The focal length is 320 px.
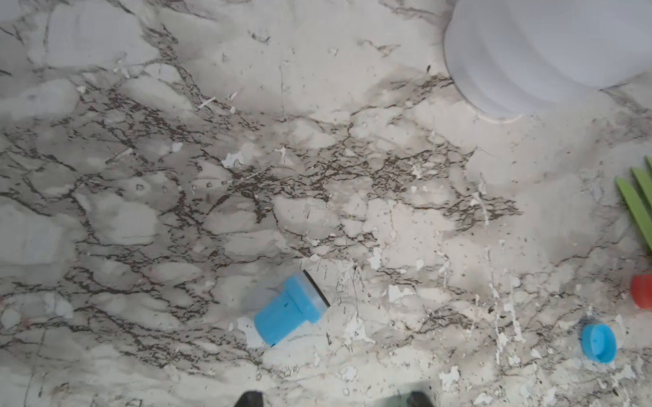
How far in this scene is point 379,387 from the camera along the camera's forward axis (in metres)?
0.183

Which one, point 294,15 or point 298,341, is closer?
point 298,341

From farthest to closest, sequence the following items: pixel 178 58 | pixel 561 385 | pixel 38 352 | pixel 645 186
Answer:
1. pixel 645 186
2. pixel 561 385
3. pixel 178 58
4. pixel 38 352

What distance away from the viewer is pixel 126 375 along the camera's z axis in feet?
0.494

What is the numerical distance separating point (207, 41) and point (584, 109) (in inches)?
12.23

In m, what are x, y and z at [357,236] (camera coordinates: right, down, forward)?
(0.020, 0.020, 0.199)

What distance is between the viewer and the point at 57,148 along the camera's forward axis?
0.164 m

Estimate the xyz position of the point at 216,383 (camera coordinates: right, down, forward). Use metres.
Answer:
(-0.055, 0.086, 0.160)

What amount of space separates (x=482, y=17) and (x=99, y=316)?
0.260m

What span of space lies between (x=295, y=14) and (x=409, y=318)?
7.80 inches

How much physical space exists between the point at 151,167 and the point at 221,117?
4.6cm

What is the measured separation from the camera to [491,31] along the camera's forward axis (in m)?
0.196

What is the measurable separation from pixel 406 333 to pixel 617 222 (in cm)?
21.8

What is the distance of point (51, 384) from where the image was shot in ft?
0.466

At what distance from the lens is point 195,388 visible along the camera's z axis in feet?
0.516

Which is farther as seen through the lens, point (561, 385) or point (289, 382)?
point (561, 385)

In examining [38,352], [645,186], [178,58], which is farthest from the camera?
[645,186]

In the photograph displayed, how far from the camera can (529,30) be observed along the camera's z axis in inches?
6.96

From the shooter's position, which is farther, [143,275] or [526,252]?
[526,252]

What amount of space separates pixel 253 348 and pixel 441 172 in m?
0.162

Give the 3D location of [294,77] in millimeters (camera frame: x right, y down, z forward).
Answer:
(-20, -74, 209)

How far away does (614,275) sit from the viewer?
25.5 cm

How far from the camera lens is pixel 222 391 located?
160mm
